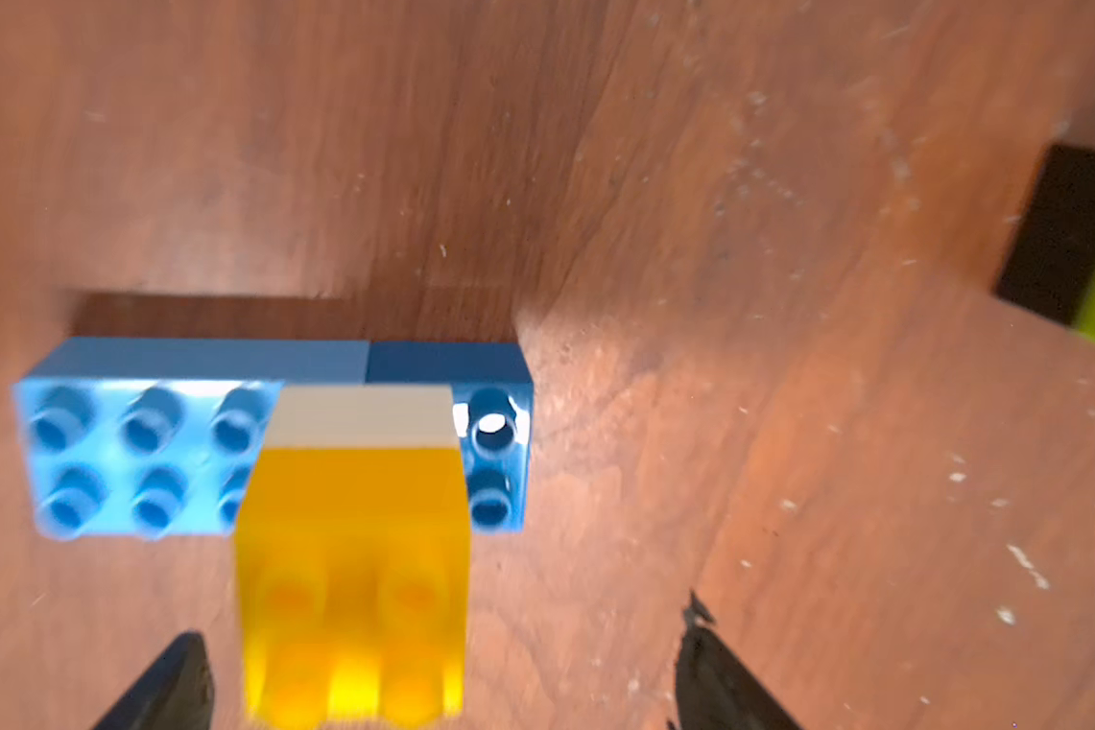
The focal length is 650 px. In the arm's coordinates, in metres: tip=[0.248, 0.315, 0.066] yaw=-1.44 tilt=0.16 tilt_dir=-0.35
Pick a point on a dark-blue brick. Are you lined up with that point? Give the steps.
Dark-blue brick: at (496, 461)
Spot straight below the gripper: (465, 678)
Error right in the image ≈ 0.009 m
Error up in the image ≈ 0.013 m
Image right, in the arm's axes = (cos(yaw), sin(yaw)) = (cos(-1.44), sin(-1.44)) = (0.130, -0.991)
Image up, in the arm's axes = (-sin(yaw), cos(yaw)) = (0.991, 0.130)
Move = error right · image right + error up · image up = 0.009 · (0.130, -0.991) + 0.013 · (0.991, 0.130) = (0.014, -0.007) m
Target = tip + move = (0.248, 0.315) + (0.014, -0.007) = (0.262, 0.308) m
Distance to move = √(0.014² + (-0.007)²) = 0.016 m
Lined up (within 0.02 m)? 0.016 < 0.02, so yes
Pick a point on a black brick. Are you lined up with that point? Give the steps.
Black brick: at (1069, 234)
Spot straight below the gripper: (465, 678)
Error right in the image ≈ 0.122 m
Error up in the image ≈ 0.052 m
Image right, in the arm's axes = (cos(yaw), sin(yaw)) = (cos(-1.44), sin(-1.44)) = (0.130, -0.991)
Image up, in the arm's axes = (-sin(yaw), cos(yaw)) = (0.991, 0.130)
Move = error right · image right + error up · image up = 0.122 · (0.130, -0.991) + 0.052 · (0.991, 0.130) = (0.067, -0.114) m
Target = tip + move = (0.248, 0.315) + (0.067, -0.114) = (0.315, 0.201) m
Distance to move = √(0.067² + (-0.114)²) = 0.132 m
Lined up (within 0.02 m)? 0.132 ≥ 0.02, so no
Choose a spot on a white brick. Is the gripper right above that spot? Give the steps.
White brick: at (368, 417)
Spot straight below the gripper: (465, 678)
Error right in the image ≈ -0.015 m
Error up in the image ≈ 0.026 m
Image right, in the arm's axes = (cos(yaw), sin(yaw)) = (cos(-1.44), sin(-1.44)) = (0.130, -0.991)
Image up, in the arm's axes = (-sin(yaw), cos(yaw)) = (0.991, 0.130)
Move = error right · image right + error up · image up = -0.015 · (0.130, -0.991) + 0.026 · (0.991, 0.130) = (0.024, 0.018) m
Target = tip + move = (0.248, 0.315) + (0.024, 0.018) = (0.272, 0.333) m
Distance to move = √(0.024² + 0.018²) = 0.030 m
Lined up (within 0.02 m)? 0.030 ≥ 0.02, so no
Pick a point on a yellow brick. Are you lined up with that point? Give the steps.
Yellow brick: at (358, 535)
Spot straight below the gripper: (465, 678)
Error right in the image ≈ -0.014 m
Error up in the image ≈ 0.023 m
Image right, in the arm's axes = (cos(yaw), sin(yaw)) = (cos(-1.44), sin(-1.44)) = (0.130, -0.991)
Image up, in the arm's axes = (-sin(yaw), cos(yaw)) = (0.991, 0.130)
Move = error right · image right + error up · image up = -0.014 · (0.130, -0.991) + 0.023 · (0.991, 0.130) = (0.021, 0.017) m
Target = tip + move = (0.248, 0.315) + (0.021, 0.017) = (0.269, 0.332) m
Distance to move = √(0.021² + 0.017²) = 0.027 m
Lined up (within 0.02 m)? 0.027 ≥ 0.02, so no
